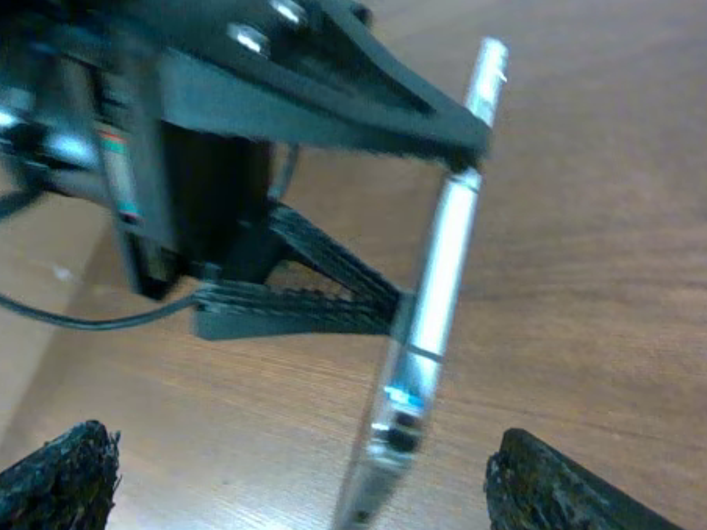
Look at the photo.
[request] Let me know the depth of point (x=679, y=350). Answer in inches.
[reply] 9.6 inches
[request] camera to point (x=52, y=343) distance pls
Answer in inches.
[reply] 27.3 inches
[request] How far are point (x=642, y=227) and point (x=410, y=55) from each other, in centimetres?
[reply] 28.2 centimetres
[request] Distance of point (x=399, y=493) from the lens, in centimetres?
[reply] 28.9 centimetres
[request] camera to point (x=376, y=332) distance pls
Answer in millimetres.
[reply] 177 millimetres
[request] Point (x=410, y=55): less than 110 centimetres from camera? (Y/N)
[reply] Y
